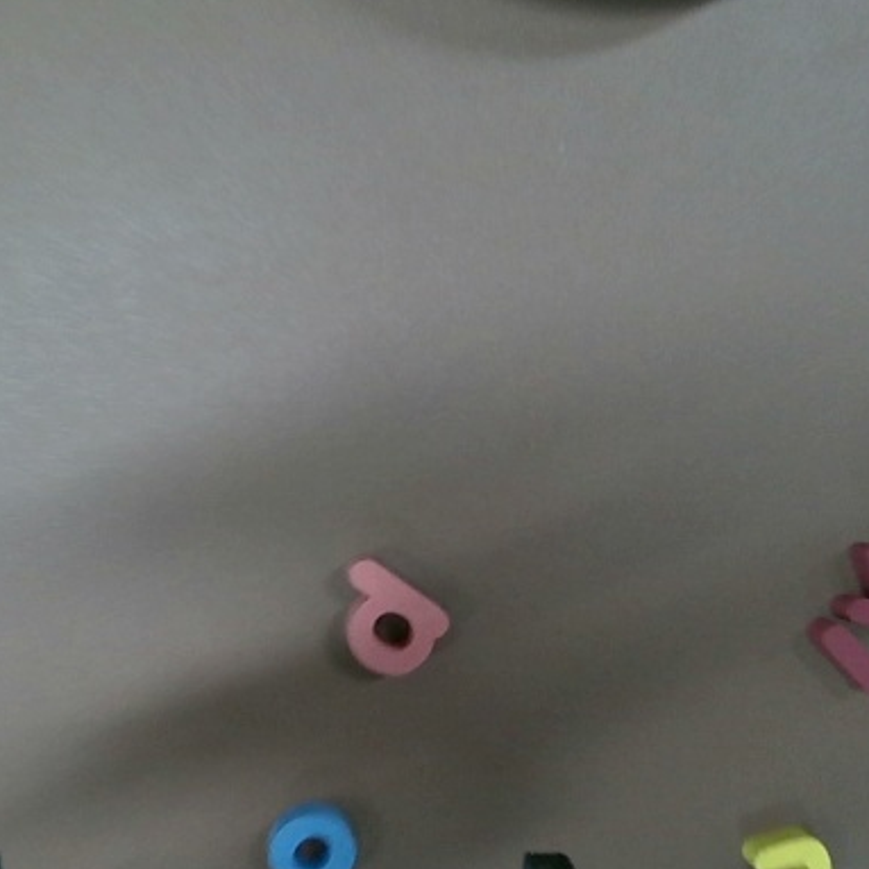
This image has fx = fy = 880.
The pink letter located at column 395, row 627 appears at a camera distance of 251 millimetres.
